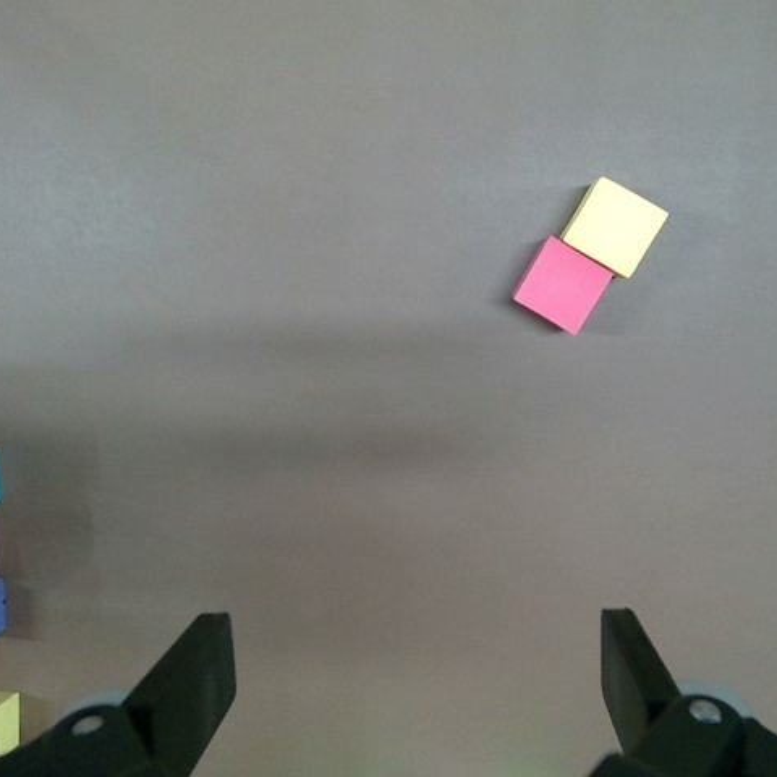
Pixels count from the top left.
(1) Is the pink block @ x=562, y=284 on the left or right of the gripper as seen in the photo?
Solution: right
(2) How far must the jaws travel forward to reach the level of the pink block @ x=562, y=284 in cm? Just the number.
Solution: 35.9
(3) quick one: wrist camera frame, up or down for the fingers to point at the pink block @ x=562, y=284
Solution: up
